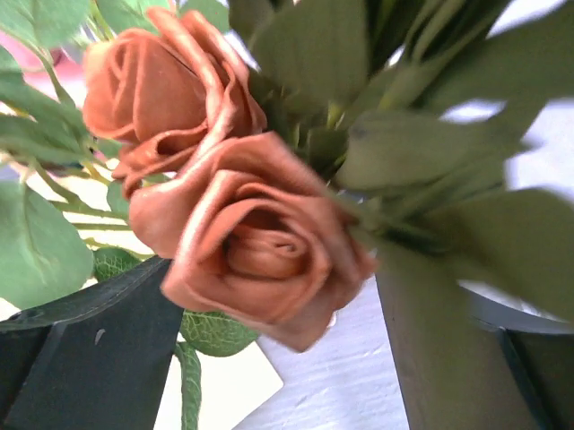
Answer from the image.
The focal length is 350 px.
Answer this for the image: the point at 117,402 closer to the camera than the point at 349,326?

Yes.

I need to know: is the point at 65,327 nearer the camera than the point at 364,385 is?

Yes.

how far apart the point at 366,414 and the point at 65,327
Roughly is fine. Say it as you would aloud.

Four hundred nineteen millimetres.

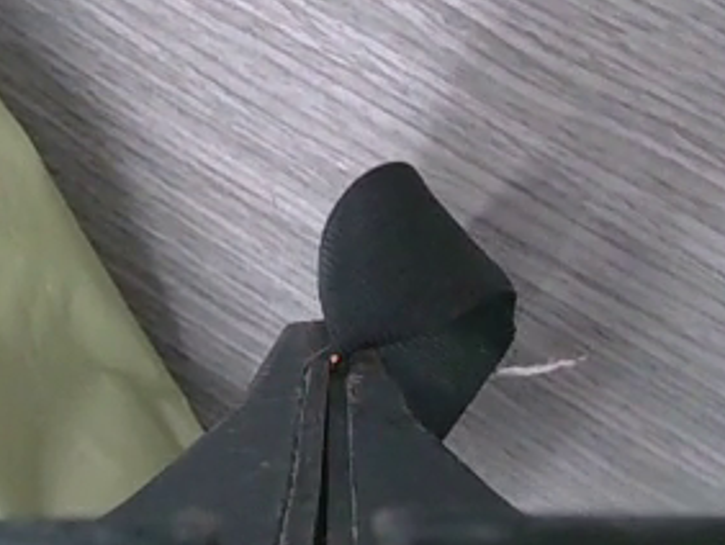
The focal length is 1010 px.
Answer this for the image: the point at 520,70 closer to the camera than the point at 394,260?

No.

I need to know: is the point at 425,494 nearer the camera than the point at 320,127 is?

Yes.

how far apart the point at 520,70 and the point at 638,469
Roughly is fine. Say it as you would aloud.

Seventy-seven millimetres.

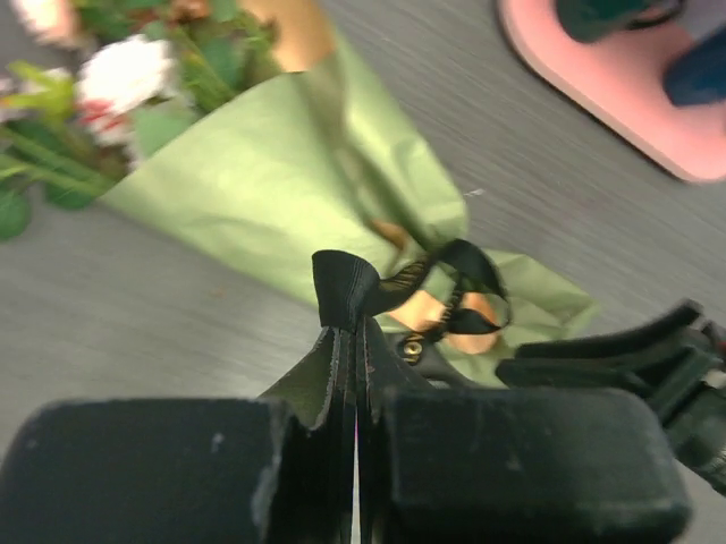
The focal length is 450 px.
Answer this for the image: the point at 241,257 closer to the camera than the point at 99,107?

No.

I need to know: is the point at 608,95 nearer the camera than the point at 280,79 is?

No.

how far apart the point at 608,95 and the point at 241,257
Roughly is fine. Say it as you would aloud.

Four hundred sixty-three millimetres.

